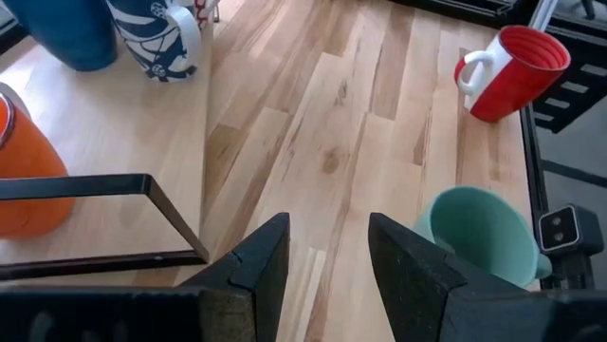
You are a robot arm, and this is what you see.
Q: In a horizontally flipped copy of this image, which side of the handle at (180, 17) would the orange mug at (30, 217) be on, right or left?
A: Right
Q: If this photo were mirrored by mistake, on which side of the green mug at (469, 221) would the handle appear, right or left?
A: Right
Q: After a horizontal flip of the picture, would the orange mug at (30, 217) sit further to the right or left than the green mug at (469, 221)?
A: Right
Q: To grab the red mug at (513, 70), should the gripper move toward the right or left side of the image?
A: Right
